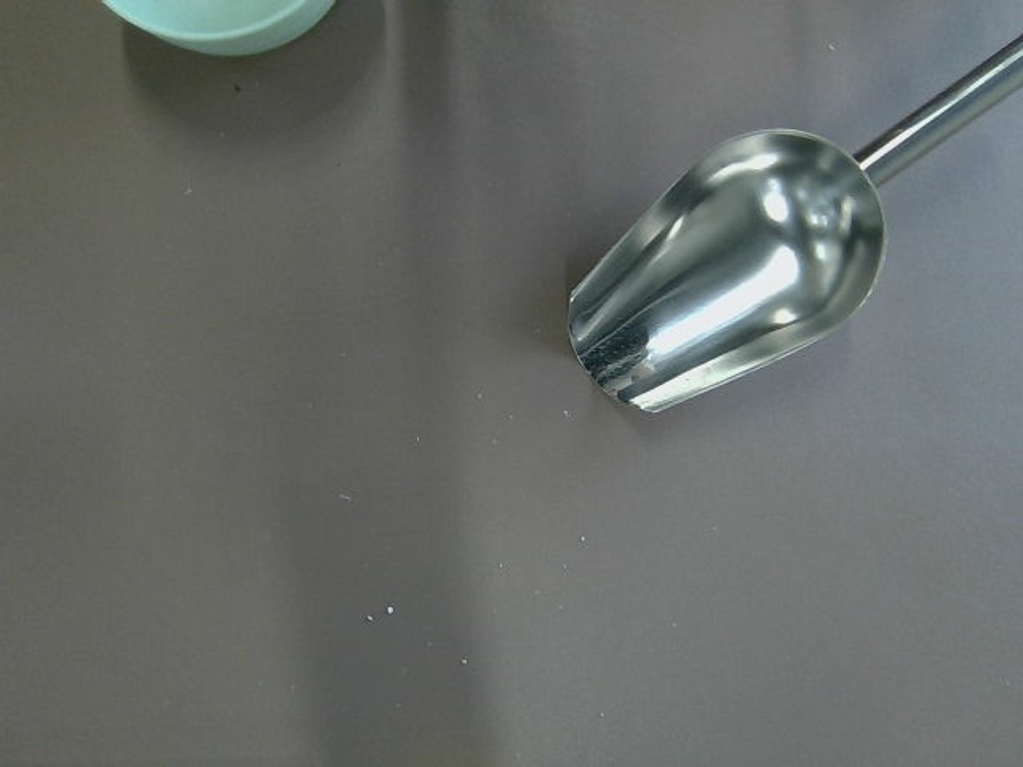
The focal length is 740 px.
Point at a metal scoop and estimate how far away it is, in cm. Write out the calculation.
Pixel: (758, 251)
Endpoints: (602, 385), (981, 64)
Size in the image = √((981 − 602)² + (385 − 64)²) = 497 px
Real size ≈ 21.8 cm
Distance = focal length × real size ÷ size in the image = 740 × 21.8 ÷ 497 = 32.5 cm
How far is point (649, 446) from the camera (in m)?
0.365
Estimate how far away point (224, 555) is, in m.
0.371
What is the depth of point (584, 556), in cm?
36.5
